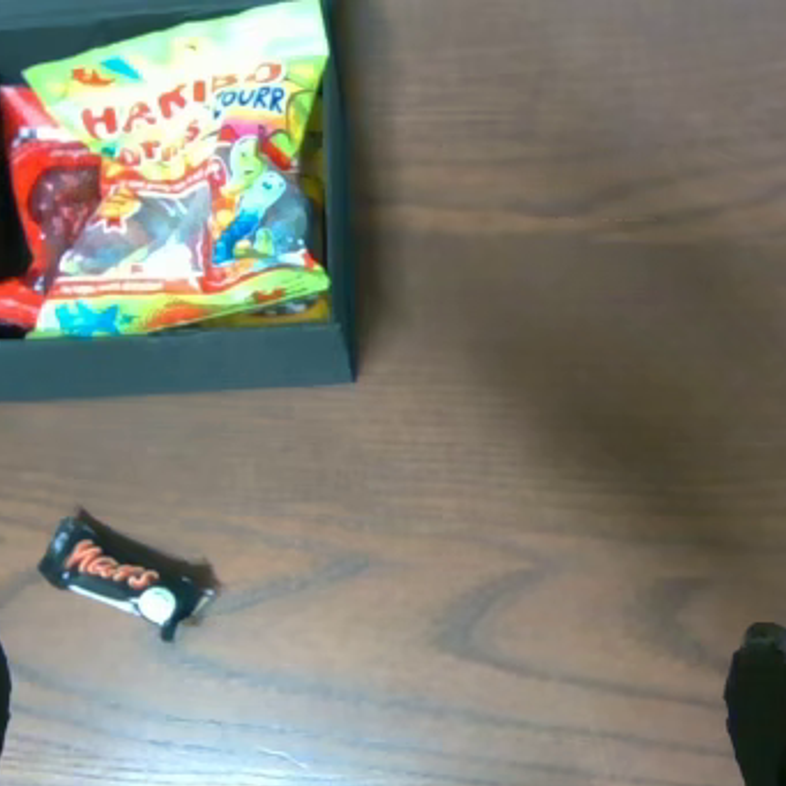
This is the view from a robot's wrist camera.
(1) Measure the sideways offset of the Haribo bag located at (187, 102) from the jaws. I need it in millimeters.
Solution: 84mm to the left or so.
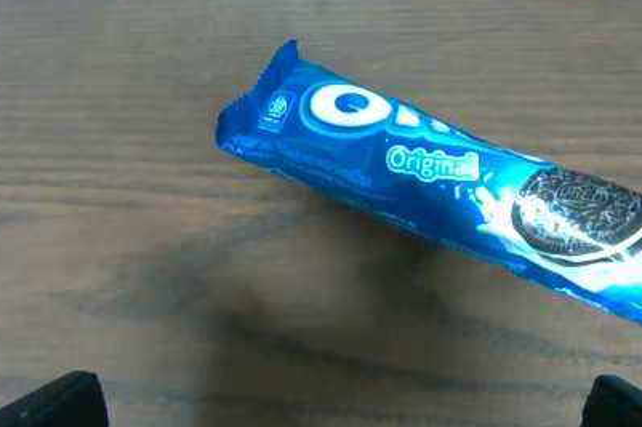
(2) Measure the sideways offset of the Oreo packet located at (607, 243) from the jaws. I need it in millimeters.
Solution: 87mm to the right or so.
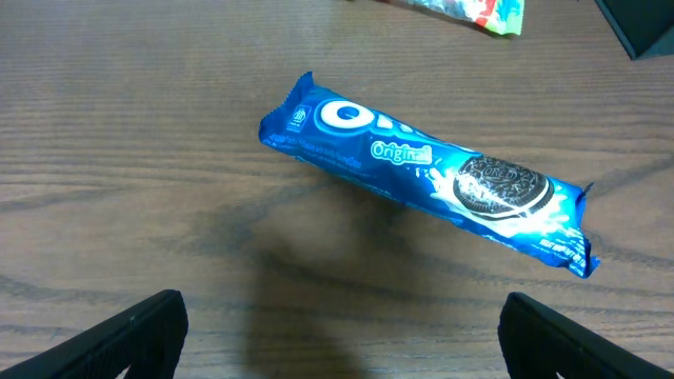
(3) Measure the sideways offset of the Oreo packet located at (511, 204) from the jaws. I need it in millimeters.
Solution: 84mm to the right or so.
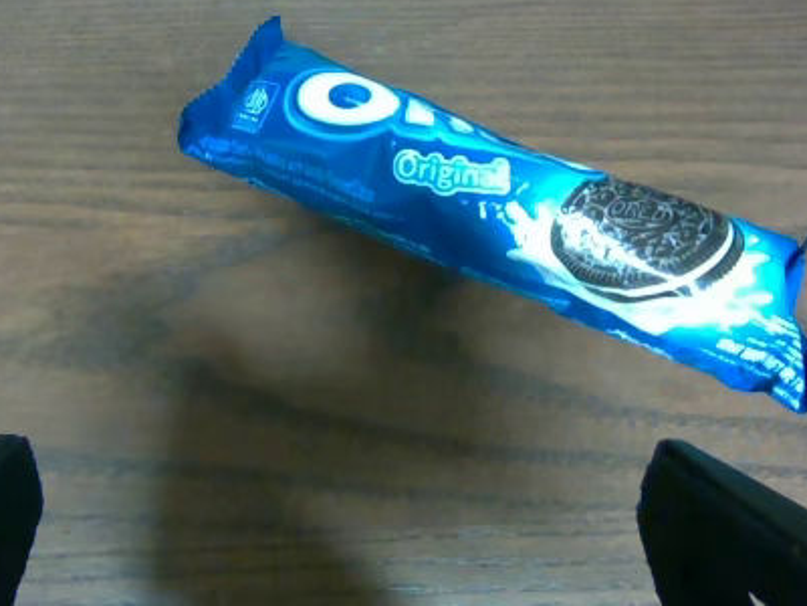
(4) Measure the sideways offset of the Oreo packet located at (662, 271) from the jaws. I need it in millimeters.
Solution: 84mm to the right or so.
